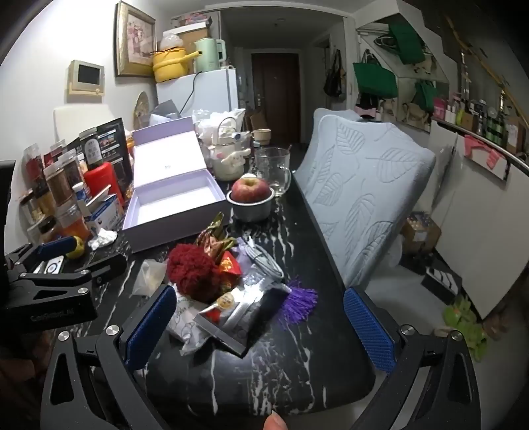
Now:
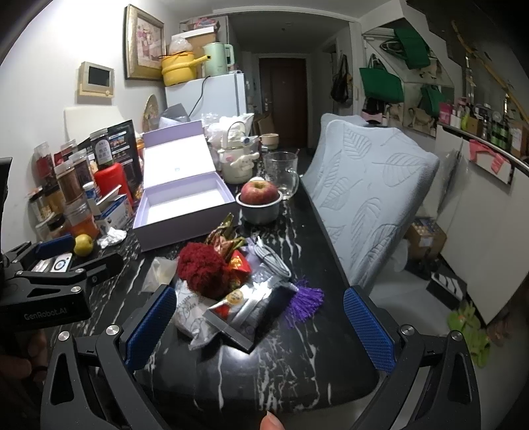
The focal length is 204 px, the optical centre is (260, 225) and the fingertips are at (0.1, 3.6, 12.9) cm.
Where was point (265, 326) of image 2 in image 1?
[258, 329]
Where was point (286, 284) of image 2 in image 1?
[279, 285]
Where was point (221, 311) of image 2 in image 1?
[211, 315]
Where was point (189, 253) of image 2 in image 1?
[178, 255]
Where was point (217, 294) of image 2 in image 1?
[207, 297]
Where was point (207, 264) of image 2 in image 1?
[196, 267]
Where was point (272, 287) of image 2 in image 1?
[264, 290]
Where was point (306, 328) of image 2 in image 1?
[300, 331]
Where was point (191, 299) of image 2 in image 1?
[181, 303]
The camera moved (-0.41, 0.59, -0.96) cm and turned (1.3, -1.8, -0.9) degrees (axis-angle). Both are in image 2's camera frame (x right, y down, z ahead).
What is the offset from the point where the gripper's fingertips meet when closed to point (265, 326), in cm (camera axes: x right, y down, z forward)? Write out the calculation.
Match in image 1: (258, 329)
Lens distortion: small
Without the rotation = (258, 329) rotated by (-1.3, 1.8, 0.9) degrees = (263, 335)
Disparity in y = 335 − 326 = 9 px, too small to triangulate
Estimated depth ≈ 24.1 cm
Right of the camera ≈ 0.7 cm
Down from the camera ≈ 13.1 cm
Offset = (right, down, depth) − fingertips = (0.7, 13.1, 24.1) − (0.1, 3.6, 12.9) = (0.6, 9.5, 11.2) cm
Between the fingers? no
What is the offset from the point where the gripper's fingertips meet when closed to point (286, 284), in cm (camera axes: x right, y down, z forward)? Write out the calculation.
Match in image 1: (279, 285)
Lens distortion: small
Without the rotation = (279, 285) rotated by (-1.3, 1.8, 0.9) degrees = (285, 291)
Disparity in y = 291 − 284 = 7 px, too small to triangulate
Estimated depth ≈ 27.5 cm
Right of the camera ≈ 3.7 cm
Down from the camera ≈ 8.2 cm
Offset = (right, down, depth) − fingertips = (3.7, 8.2, 27.5) − (0.1, 3.6, 12.9) = (3.6, 4.6, 14.6) cm
Between the fingers? no
